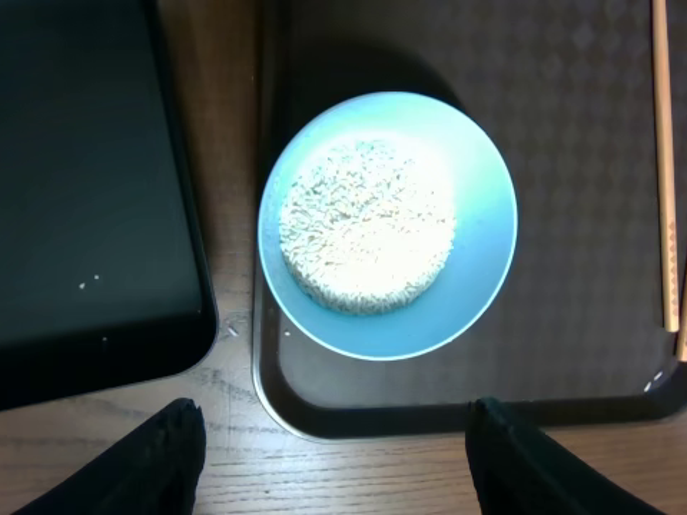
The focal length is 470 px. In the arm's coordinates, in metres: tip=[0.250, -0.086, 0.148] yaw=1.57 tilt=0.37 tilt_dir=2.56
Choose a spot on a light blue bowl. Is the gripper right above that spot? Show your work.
Light blue bowl: at (395, 335)
Where the gripper would land: (274, 294)
Gap right in the picture ≈ 0.062 m
Gap up in the picture ≈ -0.026 m
Picture right, in the arm's axes = (cos(yaw), sin(yaw)) = (cos(1.57), sin(1.57)) = (0.001, 1.000)
Picture up, in the arm's axes = (-sin(yaw), cos(yaw)) = (-1.000, 0.001)
Move = gap right × picture right + gap up × picture up = 0.062 × (0.001, 1.000) + (-0.026) × (-1.000, 0.001) = (0.026, 0.062) m
Goal = tip + move = (0.250, -0.086) + (0.026, 0.062) = (0.276, -0.024) m
Length of the move = √(0.026² + 0.062²) = 0.067 m
Lined up (within 0.02 m)? 0.067 ≥ 0.02, so no
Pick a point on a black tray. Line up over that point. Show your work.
Black tray: at (43, 293)
Where the gripper would land: (274, 294)
Gap right in the picture ≈ -0.111 m
Gap up in the picture ≈ -0.006 m
Picture right, in the arm's axes = (cos(yaw), sin(yaw)) = (cos(1.57), sin(1.57)) = (0.001, 1.000)
Picture up, in the arm's axes = (-sin(yaw), cos(yaw)) = (-1.000, 0.001)
Move = gap right × picture right + gap up × picture up = -0.111 × (0.001, 1.000) + (-0.006) × (-1.000, 0.001) = (0.006, -0.111) m
Goal = tip + move = (0.250, -0.086) + (0.006, -0.111) = (0.256, -0.197) m
Length of the move = √(0.006² + (-0.111)²) = 0.111 m
Lined up already (within 0.02 m)? 0.111 ≥ 0.02, so no
